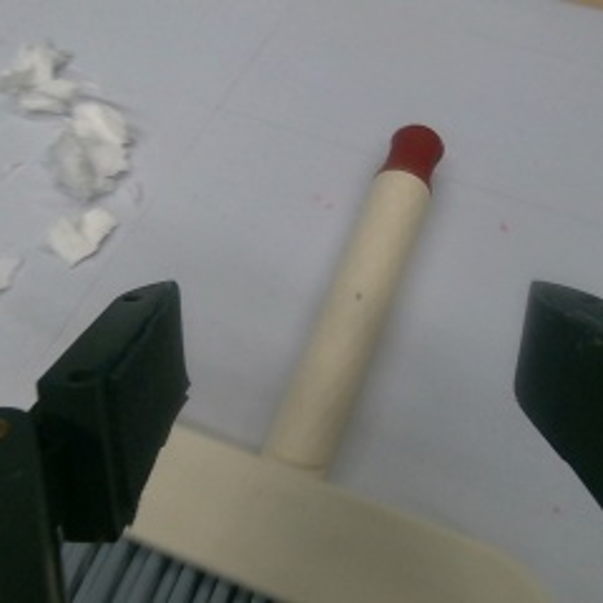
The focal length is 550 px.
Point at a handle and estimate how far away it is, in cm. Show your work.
Location: (337, 355)
Edges: (333, 286), (387, 307)
Size in pixels = √((387 - 333)² + (307 - 286)²) = 58 px
True size ≈ 2.0 cm
Depth = focal length · true size / size in pixels = 550 · 2.0 / 58 = 19.0 cm
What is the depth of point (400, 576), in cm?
15.1
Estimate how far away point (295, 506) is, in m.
0.160
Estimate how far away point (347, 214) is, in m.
0.221
